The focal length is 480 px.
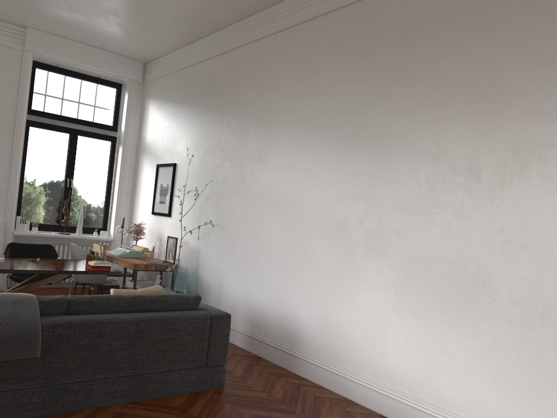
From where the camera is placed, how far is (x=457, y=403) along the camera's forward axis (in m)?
3.49

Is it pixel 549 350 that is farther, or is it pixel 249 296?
pixel 249 296

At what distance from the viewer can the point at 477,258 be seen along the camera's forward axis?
3461 millimetres

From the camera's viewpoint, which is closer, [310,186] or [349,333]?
[349,333]

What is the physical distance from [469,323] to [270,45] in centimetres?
383

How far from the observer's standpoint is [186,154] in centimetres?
706

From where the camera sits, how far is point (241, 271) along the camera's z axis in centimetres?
572

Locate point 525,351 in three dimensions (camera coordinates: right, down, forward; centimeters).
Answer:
(161, 86, 315)

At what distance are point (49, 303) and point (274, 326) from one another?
2.41 meters

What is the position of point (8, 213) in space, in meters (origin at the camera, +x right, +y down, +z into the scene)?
(-4.09, -0.09, 7.31)

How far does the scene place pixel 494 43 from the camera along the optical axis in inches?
138

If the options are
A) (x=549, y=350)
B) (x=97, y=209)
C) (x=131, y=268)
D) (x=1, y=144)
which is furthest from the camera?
(x=97, y=209)

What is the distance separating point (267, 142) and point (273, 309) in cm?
189

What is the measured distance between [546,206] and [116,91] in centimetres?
741

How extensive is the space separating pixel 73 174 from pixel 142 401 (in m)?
5.48

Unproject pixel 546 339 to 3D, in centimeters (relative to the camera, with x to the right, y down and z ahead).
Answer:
(170, 76, 306)

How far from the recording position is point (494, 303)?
3335mm

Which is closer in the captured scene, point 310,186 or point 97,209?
point 310,186

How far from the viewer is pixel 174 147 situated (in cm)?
738

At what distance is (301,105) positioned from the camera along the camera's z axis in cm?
512

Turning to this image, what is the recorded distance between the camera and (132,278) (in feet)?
25.2

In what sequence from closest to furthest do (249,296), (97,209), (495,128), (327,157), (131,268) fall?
(495,128)
(327,157)
(249,296)
(131,268)
(97,209)

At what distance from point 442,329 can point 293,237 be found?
1.89 m
